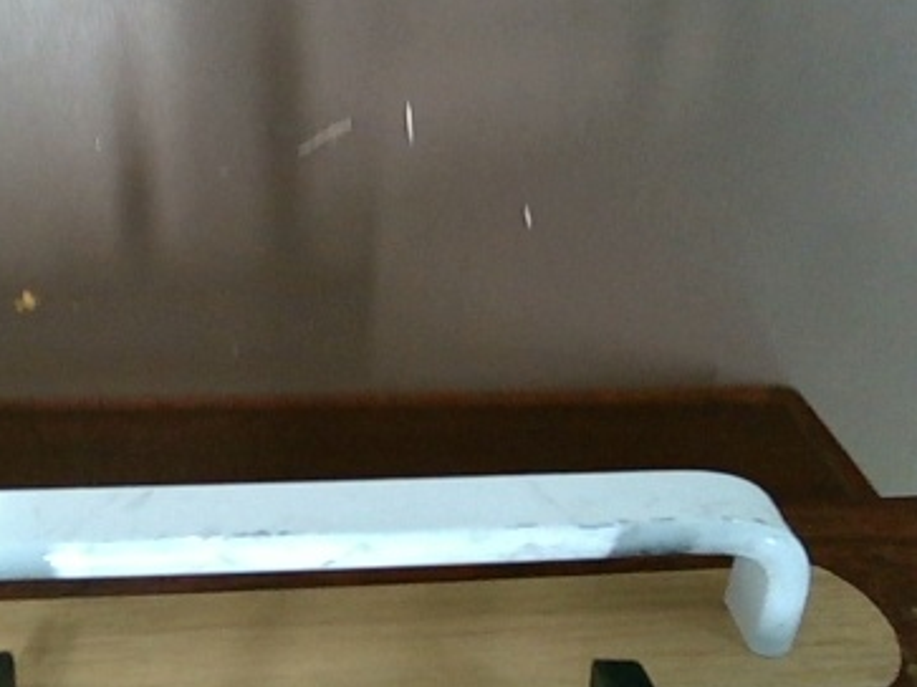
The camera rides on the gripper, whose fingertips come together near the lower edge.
measured fingertip distance to the white loop handle seen at (x=281, y=531) ... 3.5 cm
